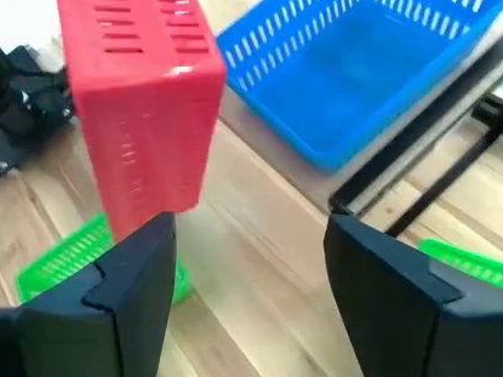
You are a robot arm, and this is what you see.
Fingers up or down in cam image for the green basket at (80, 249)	down
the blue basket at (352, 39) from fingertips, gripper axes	95 mm to the right, 36 mm up, 226 mm forward
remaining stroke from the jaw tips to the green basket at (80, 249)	258 mm
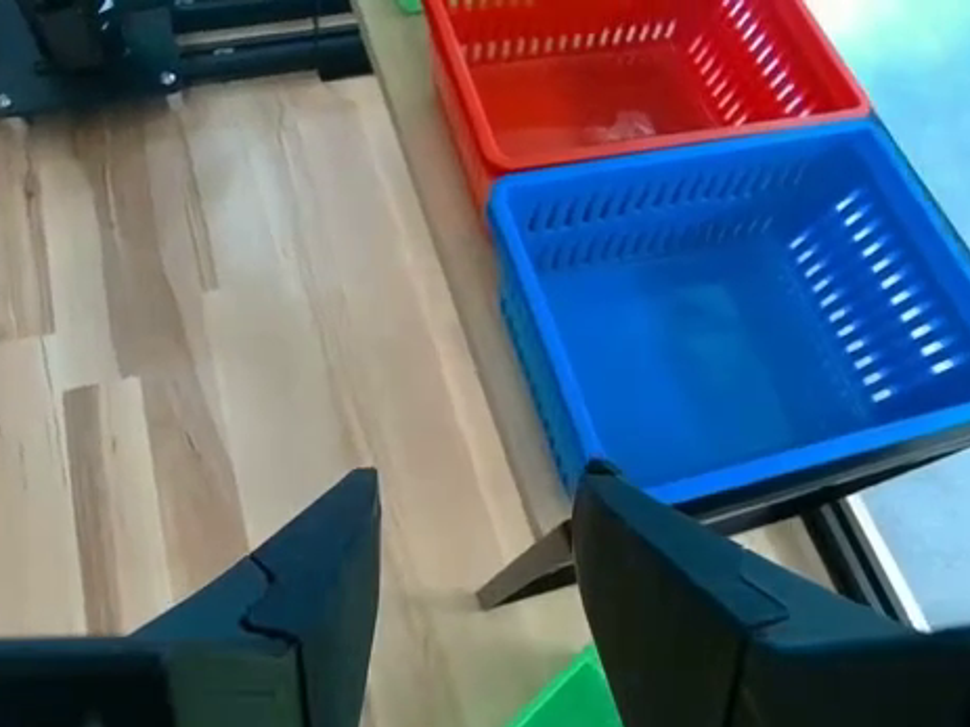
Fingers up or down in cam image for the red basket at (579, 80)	up
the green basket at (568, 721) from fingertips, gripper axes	66 mm to the right, 238 mm down, 174 mm forward
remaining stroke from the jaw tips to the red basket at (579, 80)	309 mm
